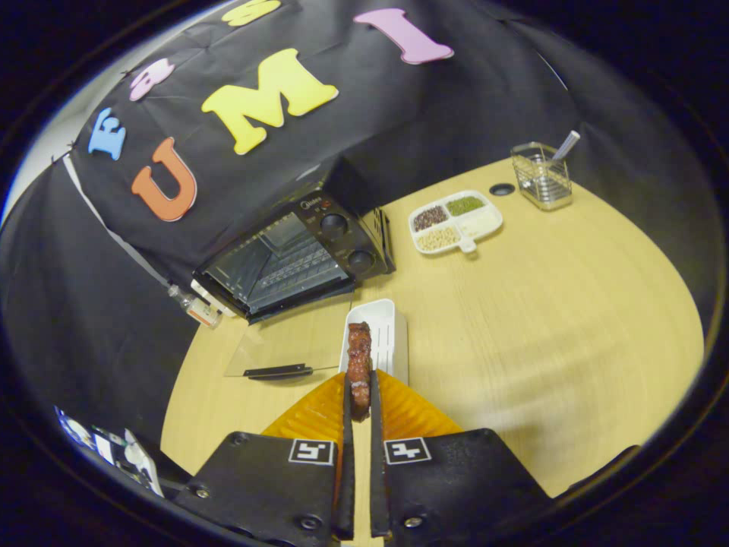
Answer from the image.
- In three-dimensional space, how far apart are the black handle at pixel (277, 372) and the small bottle at pixel (197, 308)?
- 45.9 cm
- I'd like to know how much farther the black handle at pixel (277, 372) is than the wooden table at pixel (553, 342) from where the camera is.
- 10.8 cm
- What is the distance between the black toaster oven at pixel (325, 236) and the white divided dish at pixel (481, 222), measured point to point?
- 26.2 cm
- Say whether the white divided dish at pixel (481, 222) is located less than 20 cm from the camera that shot this.
- No
